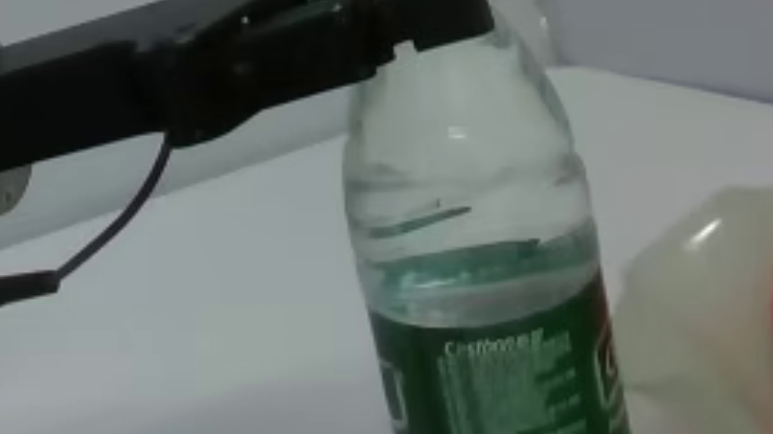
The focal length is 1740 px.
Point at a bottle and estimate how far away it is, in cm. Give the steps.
Location: (472, 234)
Endpoints: (375, 341), (606, 294)
Size in pixels = √((606 − 375)² + (341 − 294)²) = 236 px
Actual size ≈ 5.8 cm
Depth = focal length × actual size ÷ size in pixels = 1740 × 5.8 ÷ 236 = 42.8 cm
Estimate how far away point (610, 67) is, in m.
0.956
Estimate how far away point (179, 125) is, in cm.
43.5
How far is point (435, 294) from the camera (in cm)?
42.1
